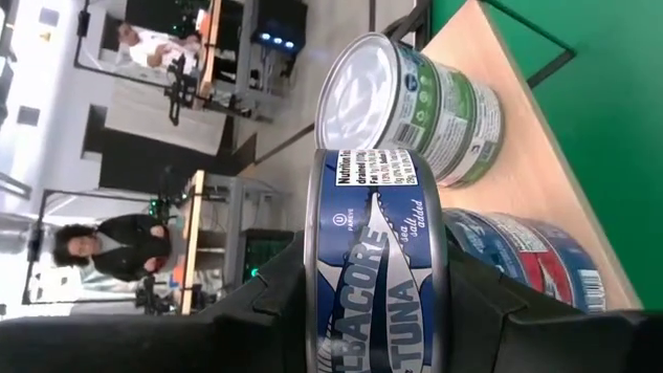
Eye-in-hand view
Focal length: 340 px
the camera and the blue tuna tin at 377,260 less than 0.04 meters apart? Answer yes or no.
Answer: no
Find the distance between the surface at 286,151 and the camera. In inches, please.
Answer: about 135.6 inches
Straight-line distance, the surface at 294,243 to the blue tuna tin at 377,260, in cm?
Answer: about 2.6 centimeters
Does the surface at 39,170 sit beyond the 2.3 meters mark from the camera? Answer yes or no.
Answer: yes
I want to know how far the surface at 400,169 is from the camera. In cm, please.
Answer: about 9.1 centimeters
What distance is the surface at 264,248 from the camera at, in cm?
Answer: about 258.4 centimeters
